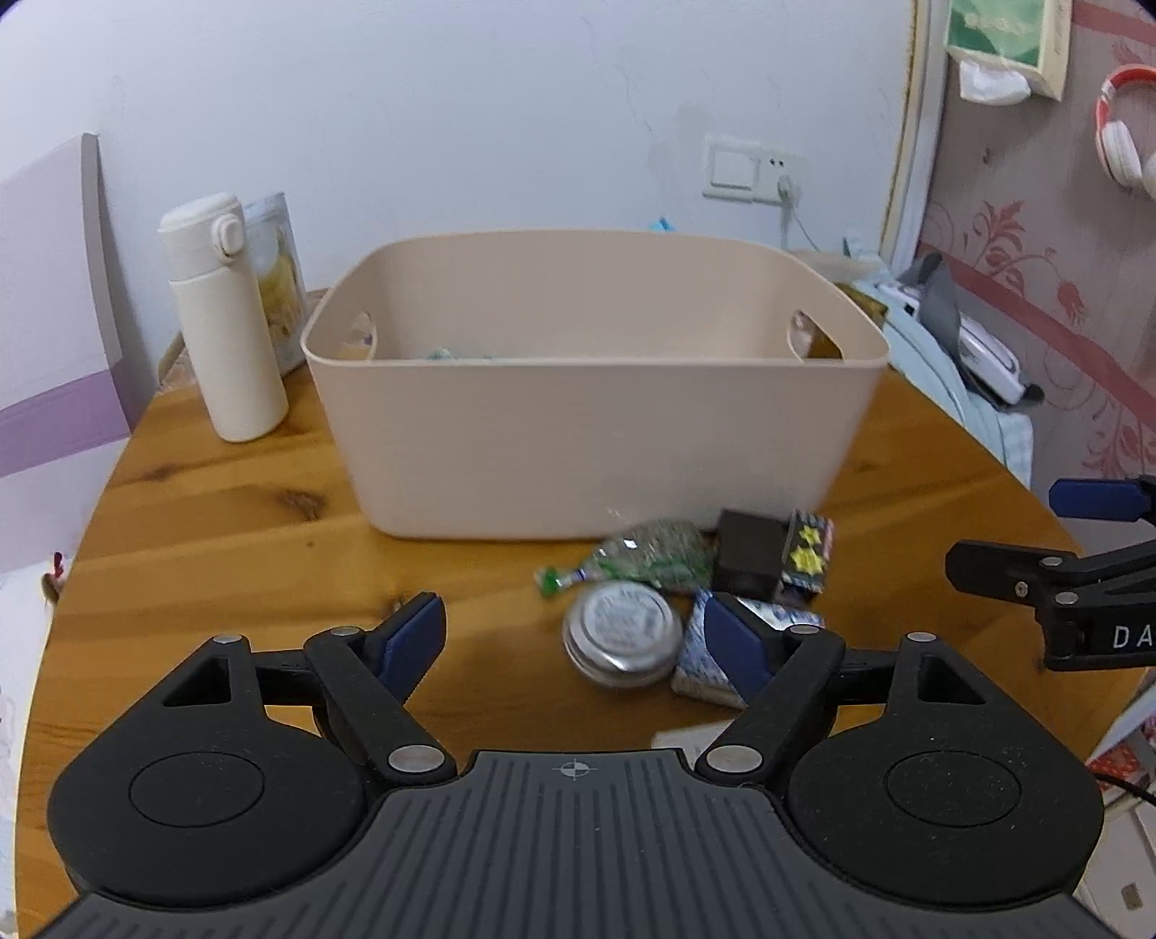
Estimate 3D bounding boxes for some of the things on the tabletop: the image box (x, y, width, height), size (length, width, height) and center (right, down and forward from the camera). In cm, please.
1. green plastic bottle: [535, 519, 179, 78]; [8.0, 3.0, 3.6]; [2.2, 4.9, 25.1] cm

